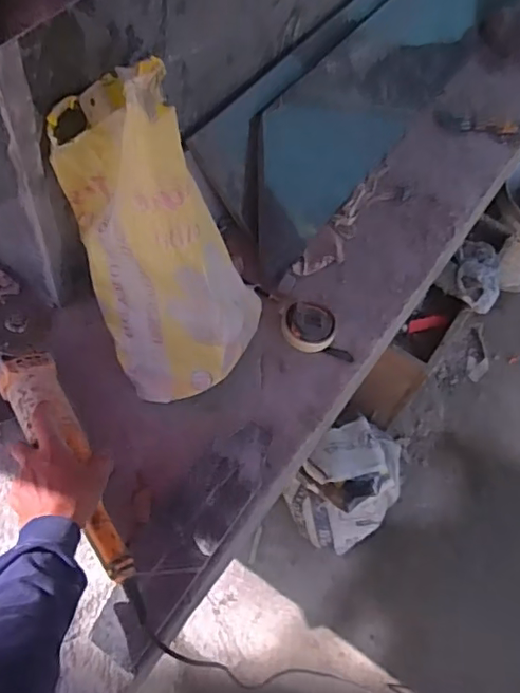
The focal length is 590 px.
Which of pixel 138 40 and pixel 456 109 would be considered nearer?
pixel 138 40

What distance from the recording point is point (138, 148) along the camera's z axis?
592mm

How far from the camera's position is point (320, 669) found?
1357 millimetres

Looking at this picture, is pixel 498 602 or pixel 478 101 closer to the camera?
pixel 478 101

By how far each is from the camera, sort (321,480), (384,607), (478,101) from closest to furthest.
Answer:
(321,480) < (478,101) < (384,607)

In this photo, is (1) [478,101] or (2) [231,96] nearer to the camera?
(2) [231,96]

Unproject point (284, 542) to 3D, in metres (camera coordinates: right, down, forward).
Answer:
(0.059, 0.481, 1.469)

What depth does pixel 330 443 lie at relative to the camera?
124.9 cm

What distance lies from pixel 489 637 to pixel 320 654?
41.7 cm

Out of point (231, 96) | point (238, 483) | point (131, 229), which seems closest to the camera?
point (131, 229)

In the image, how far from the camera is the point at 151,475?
0.766 m

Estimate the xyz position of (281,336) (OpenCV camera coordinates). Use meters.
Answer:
(0.031, -0.015, 0.896)

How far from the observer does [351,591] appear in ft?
4.722

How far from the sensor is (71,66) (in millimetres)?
617

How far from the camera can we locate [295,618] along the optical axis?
1403 millimetres

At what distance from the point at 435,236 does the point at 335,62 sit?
36.0 cm

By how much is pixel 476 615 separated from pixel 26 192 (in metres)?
1.402

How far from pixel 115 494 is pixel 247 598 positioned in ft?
2.614

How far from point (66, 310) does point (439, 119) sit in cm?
82.3

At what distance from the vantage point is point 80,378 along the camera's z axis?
81.4 cm

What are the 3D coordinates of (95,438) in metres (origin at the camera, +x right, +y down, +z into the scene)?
(-0.217, 0.122, 0.771)

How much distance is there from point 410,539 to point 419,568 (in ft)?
0.235

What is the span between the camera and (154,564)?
0.685m
